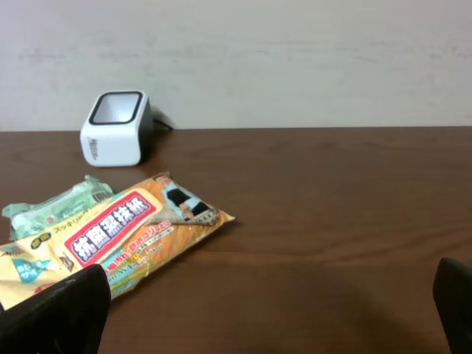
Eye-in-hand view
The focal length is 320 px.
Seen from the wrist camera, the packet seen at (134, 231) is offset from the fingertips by 5in to the left.
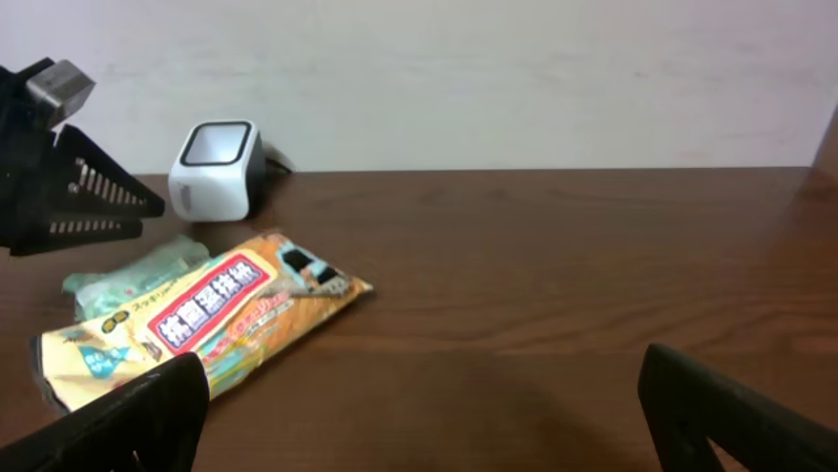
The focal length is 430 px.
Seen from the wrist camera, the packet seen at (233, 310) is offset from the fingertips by 5in to the left.
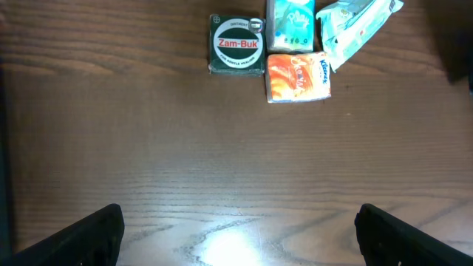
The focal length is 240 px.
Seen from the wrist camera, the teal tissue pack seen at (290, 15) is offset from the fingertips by 2in to the right.
